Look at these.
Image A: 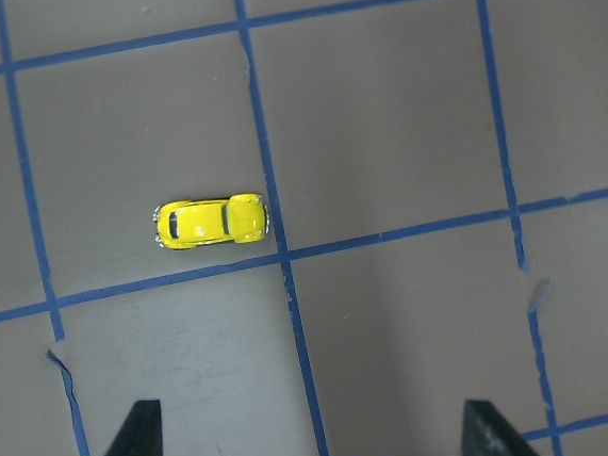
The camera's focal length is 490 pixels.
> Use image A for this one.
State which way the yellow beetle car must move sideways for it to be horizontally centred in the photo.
right
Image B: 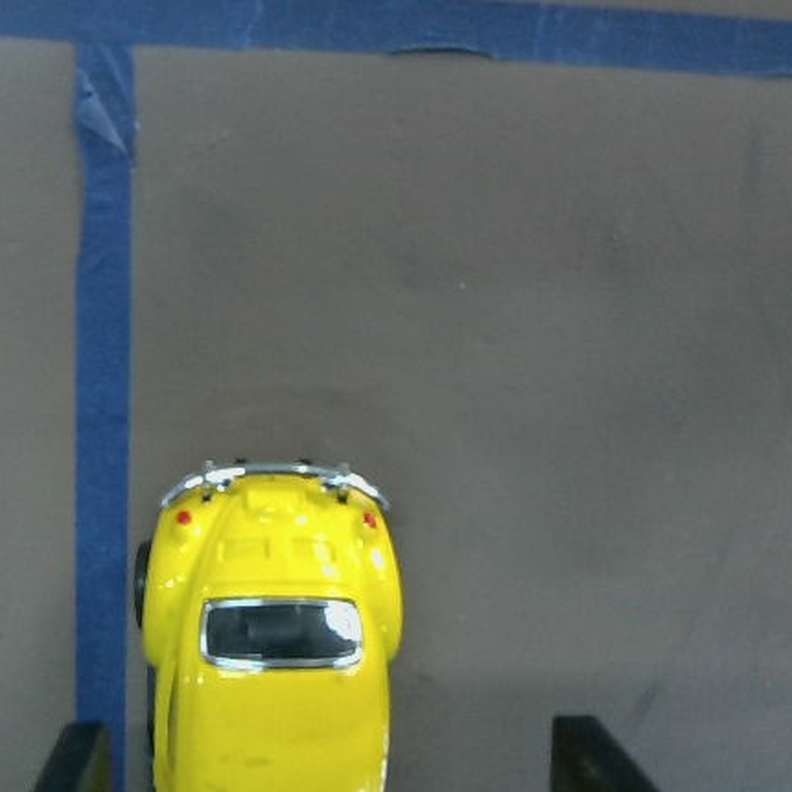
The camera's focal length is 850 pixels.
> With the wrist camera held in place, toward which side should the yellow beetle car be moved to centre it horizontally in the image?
right
